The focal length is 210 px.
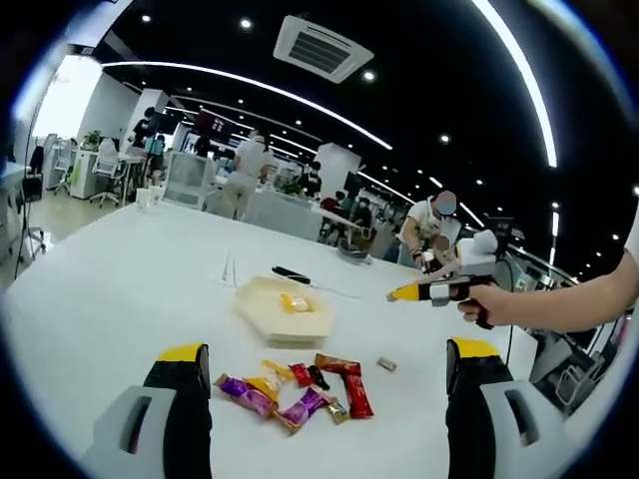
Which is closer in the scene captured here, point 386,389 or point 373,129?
point 386,389

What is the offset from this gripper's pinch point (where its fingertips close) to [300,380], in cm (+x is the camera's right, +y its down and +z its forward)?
(-3.2, 14.7, 13.9)

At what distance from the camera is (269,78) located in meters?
2.791

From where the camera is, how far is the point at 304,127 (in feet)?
16.703

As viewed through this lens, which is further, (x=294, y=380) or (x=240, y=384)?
(x=294, y=380)

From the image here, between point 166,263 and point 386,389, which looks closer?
point 386,389

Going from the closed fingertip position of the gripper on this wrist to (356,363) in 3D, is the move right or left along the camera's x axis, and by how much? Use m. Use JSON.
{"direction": "right", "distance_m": 0.062}

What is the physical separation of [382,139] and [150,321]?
4767mm

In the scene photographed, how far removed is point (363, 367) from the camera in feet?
1.150

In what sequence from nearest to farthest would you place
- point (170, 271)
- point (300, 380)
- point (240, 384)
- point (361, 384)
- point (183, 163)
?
point (240, 384), point (300, 380), point (361, 384), point (170, 271), point (183, 163)

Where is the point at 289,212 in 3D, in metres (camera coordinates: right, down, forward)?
(-0.198, -0.194, 1.183)

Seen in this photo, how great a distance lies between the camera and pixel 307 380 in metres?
0.268

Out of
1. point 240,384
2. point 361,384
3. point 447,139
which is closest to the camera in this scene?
point 240,384

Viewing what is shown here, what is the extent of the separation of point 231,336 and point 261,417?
15.4cm

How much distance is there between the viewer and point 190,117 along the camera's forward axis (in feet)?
15.605

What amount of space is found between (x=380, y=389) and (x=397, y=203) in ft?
18.321

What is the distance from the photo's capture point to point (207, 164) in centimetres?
166.6

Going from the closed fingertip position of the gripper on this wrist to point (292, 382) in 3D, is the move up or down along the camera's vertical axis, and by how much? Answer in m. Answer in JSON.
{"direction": "down", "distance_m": 0.152}

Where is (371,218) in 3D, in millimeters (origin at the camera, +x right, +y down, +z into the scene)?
(1152, -672, 4937)

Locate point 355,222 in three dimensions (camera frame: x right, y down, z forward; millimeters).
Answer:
(701, -525, 4552)

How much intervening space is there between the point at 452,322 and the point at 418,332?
31.6 centimetres

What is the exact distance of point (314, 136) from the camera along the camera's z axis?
529.4 centimetres

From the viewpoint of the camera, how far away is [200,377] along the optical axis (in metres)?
0.070

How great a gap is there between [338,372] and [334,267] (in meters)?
0.579

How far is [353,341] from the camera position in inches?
16.79

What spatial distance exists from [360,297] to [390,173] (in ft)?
17.916

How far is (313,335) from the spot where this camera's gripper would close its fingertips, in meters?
0.253
